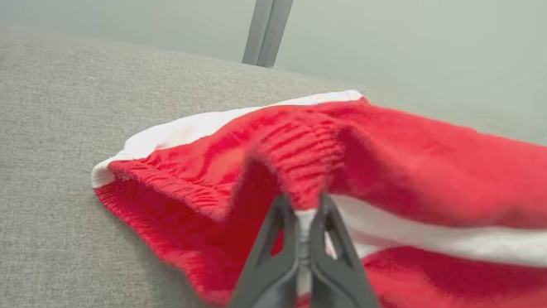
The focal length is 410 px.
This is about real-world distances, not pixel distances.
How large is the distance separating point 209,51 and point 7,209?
22.20 inches

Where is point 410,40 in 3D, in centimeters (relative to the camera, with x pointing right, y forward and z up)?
(28.5, 84.8, 23.5)

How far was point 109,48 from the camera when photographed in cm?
38.3

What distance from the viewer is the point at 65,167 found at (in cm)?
23.4

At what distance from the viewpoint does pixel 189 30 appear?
0.690 m

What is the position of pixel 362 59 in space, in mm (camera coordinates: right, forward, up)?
(183, 842, 194)

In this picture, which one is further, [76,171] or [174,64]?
[174,64]

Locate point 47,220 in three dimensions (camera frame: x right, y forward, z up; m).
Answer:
(-0.113, 0.203, -0.034)

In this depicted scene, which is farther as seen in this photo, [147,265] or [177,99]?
[177,99]

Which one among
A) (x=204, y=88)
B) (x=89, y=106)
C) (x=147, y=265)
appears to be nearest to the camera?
(x=147, y=265)

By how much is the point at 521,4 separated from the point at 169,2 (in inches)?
28.84

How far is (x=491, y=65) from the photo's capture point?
0.941 metres

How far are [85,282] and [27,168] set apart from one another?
0.271 ft

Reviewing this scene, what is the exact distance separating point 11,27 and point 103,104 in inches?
5.64

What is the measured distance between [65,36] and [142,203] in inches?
9.57

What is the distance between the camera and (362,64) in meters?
0.854

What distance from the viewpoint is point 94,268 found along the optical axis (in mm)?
190

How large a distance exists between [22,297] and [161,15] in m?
0.566

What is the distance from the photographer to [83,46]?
0.371m

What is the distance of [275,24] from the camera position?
29.47 inches

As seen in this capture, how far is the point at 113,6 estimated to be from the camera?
24.41 inches

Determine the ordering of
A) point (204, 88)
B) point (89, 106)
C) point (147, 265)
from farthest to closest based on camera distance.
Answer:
point (204, 88) → point (89, 106) → point (147, 265)
